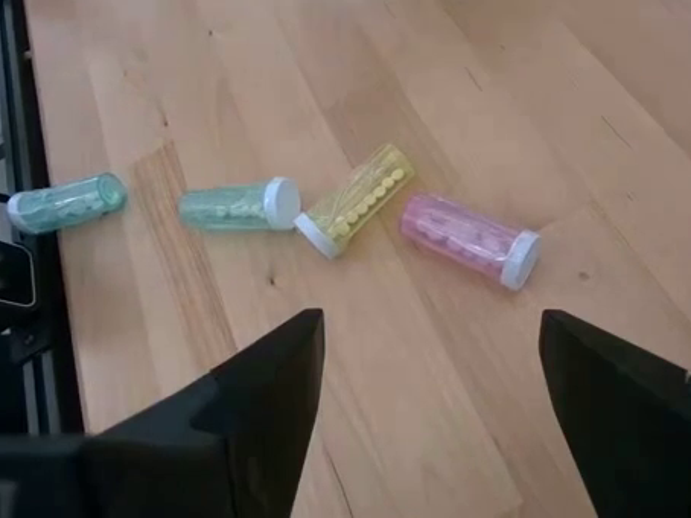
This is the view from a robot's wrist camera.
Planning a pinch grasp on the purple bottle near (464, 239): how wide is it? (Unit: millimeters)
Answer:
Approximately 24 mm.
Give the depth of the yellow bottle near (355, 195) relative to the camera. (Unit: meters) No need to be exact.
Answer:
Approximately 0.25 m.
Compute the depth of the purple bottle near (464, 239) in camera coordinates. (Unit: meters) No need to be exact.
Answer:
Approximately 0.22 m.
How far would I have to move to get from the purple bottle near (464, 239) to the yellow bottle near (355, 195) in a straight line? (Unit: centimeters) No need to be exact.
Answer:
Approximately 6 cm.
